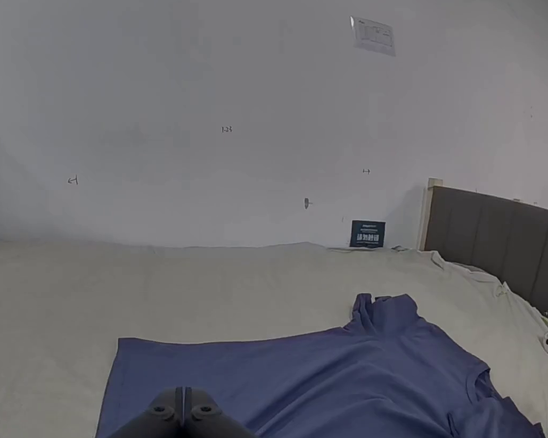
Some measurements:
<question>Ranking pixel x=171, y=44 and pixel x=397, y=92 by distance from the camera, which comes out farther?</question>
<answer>pixel x=397, y=92</answer>
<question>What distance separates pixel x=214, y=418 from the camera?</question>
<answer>3.1 in</answer>
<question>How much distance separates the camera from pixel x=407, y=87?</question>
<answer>51.4 in</answer>
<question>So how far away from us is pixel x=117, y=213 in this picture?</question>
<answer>43.9 in</answer>
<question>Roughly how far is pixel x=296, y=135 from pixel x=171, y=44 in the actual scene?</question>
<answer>24.6 in</answer>
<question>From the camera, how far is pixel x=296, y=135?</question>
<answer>48.4 in</answer>
